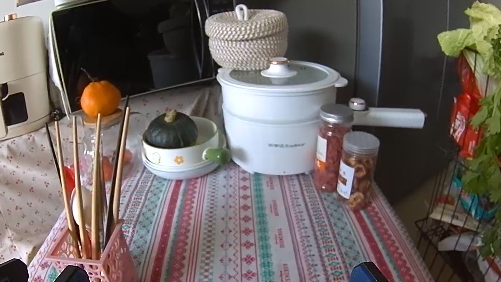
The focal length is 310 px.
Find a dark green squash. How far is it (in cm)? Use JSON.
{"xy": [171, 130], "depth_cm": 57.4}
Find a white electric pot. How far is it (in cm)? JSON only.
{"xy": [270, 107], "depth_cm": 50.3}
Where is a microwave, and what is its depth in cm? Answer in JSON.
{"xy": [138, 38], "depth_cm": 65.6}
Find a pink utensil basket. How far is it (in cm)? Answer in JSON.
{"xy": [113, 276], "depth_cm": 32.1}
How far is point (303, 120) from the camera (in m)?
0.512
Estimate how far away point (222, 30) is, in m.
0.544
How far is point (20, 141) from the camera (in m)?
0.647
